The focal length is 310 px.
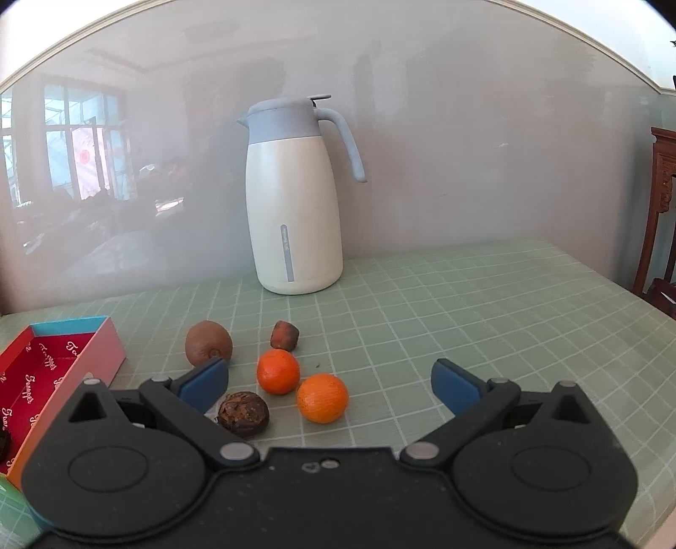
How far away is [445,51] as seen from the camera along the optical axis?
0.41m

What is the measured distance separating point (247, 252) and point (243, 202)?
8.5 centimetres

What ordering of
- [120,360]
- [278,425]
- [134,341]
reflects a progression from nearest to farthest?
1. [278,425]
2. [120,360]
3. [134,341]

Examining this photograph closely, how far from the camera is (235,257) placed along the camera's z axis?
515 mm

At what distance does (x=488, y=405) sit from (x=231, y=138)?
0.49 m

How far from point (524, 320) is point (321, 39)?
50.3 cm

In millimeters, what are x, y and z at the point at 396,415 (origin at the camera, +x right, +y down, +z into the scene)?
(50, 100, 229)

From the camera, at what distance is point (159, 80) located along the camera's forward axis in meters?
0.37

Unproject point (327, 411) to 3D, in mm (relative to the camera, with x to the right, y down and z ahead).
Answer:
(-3, 89, 213)

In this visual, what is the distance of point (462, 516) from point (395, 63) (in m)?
0.56

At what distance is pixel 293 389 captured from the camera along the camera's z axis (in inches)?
10.16

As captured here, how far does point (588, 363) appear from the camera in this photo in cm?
23.2

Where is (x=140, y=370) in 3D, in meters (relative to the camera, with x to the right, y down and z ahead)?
(-0.210, 0.093, 0.292)

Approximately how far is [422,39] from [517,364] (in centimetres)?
52.2

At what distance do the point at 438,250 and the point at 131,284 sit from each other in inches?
22.32

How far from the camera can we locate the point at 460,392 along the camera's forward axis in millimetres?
100

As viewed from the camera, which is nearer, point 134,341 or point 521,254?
point 134,341

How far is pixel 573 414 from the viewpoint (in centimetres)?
6.4

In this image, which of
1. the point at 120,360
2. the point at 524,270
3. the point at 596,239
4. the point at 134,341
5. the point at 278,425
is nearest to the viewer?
the point at 278,425

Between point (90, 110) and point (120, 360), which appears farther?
point (90, 110)

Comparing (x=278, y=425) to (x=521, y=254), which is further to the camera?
(x=521, y=254)

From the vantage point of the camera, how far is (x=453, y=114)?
465 mm

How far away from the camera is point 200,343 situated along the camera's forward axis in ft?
0.90
